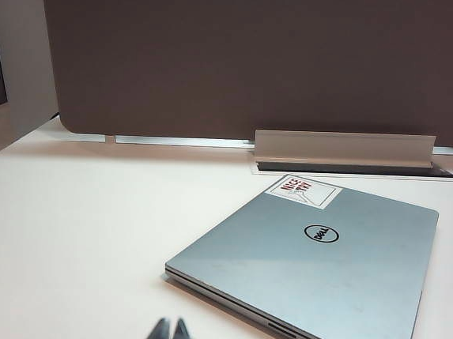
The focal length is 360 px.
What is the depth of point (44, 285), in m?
0.37
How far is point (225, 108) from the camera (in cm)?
77.8
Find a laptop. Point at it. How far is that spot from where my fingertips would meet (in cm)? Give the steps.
Where the fingertips would meet: at (171, 332), depth ~ 9.5 cm
Laptop: at (320, 261), depth ~ 39.1 cm
Ahead = object depth - fingertip depth = 39.1 - 9.5 = 29.6 cm
Right of the fingertips ~ 13.3 cm
Down from the fingertips ~ 4.1 cm
Straight-line distance = sqrt(ahead**2 + right**2 + down**2) = sqrt(29.6**2 + 13.3**2 + 4.1**2) = 32.7 cm
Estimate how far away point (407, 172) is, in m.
0.73
